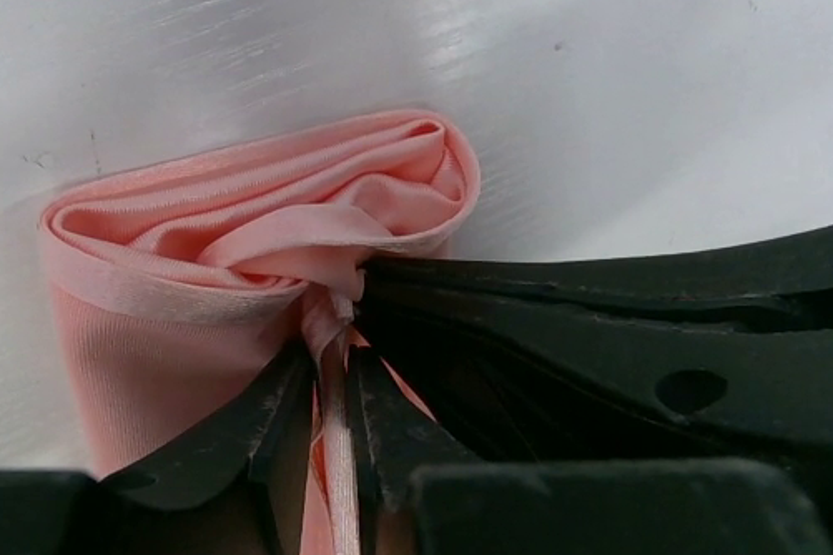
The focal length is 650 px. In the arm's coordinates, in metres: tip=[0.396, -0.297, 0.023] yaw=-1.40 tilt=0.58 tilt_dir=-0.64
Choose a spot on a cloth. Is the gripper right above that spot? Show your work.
Cloth: at (188, 265)
Going straight down, the gripper lands at: (317, 340)
Error right in the image ≈ -0.030 m
Error up in the image ≈ 0.034 m
Image right, in the arm's axes = (cos(yaw), sin(yaw)) = (cos(-1.40), sin(-1.40)) = (0.170, -0.985)
Image up, in the arm's axes = (-sin(yaw), cos(yaw)) = (0.985, 0.170)
Move = error right × image right + error up × image up = -0.030 × (0.170, -0.985) + 0.034 × (0.985, 0.170) = (0.028, 0.035) m
Target = tip + move = (0.396, -0.297) + (0.028, 0.035) = (0.424, -0.262) m
Length of the move = √(0.028² + 0.035²) = 0.045 m
Lined up (within 0.02 m)? 0.045 ≥ 0.02, so no
